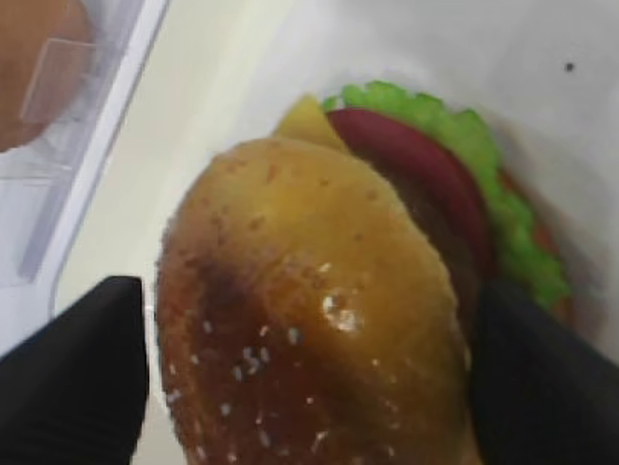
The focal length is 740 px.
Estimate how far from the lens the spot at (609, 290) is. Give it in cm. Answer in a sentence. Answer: The spot at (609, 290) lies at roughly 17 centimeters from the camera.
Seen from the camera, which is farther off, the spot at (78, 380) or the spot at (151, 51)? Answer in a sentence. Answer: Comparing the spot at (151, 51) and the spot at (78, 380), the more distant object is the spot at (151, 51).
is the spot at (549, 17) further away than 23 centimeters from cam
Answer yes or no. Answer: No.
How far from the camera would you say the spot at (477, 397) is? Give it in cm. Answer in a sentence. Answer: The estimated depth of the spot at (477, 397) from the camera is 12 centimeters.
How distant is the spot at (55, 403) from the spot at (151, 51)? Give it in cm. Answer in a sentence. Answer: The Euclidean distance from the spot at (151, 51) to the spot at (55, 403) measures 19 centimeters.
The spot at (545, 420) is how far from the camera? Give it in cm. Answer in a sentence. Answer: The camera is separated from the spot at (545, 420) by 9 centimeters.
